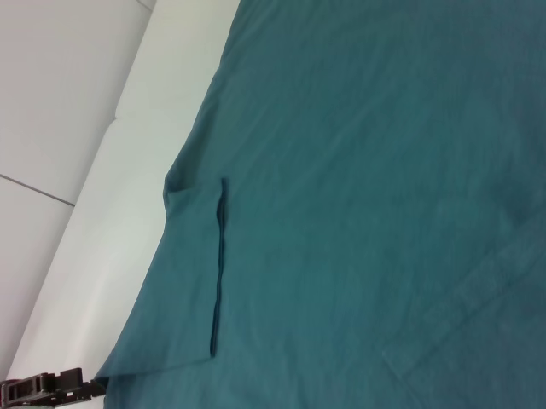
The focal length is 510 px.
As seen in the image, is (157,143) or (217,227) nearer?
(217,227)

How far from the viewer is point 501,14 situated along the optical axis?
0.364 meters

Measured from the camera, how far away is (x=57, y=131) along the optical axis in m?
0.856

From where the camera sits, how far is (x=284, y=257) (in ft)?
1.409

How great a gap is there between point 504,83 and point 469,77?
0.093 feet

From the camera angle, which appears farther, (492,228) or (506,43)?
(506,43)

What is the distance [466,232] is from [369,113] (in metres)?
0.145

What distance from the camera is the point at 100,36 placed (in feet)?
2.956

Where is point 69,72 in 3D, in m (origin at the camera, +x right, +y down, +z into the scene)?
(-0.347, -0.224, 0.867)

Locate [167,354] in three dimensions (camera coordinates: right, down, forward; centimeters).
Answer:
(-10.4, 13.9, 48.8)

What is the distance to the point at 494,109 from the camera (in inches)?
13.26

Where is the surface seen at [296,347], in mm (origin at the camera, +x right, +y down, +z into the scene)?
(13, 104, 382)

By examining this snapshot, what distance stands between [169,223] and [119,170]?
23.9cm

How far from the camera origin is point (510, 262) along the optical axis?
0.289m

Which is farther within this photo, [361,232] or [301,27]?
[301,27]

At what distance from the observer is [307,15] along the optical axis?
1.813ft

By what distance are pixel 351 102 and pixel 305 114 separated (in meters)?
0.056

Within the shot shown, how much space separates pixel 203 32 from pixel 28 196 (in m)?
0.381

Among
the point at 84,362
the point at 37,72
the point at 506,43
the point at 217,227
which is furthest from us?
the point at 37,72

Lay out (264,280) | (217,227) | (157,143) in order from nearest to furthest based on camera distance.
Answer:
(264,280) < (217,227) < (157,143)

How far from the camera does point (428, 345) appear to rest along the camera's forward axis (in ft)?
1.005

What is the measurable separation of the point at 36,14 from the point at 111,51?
0.129 meters

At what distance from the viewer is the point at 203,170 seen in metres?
0.588
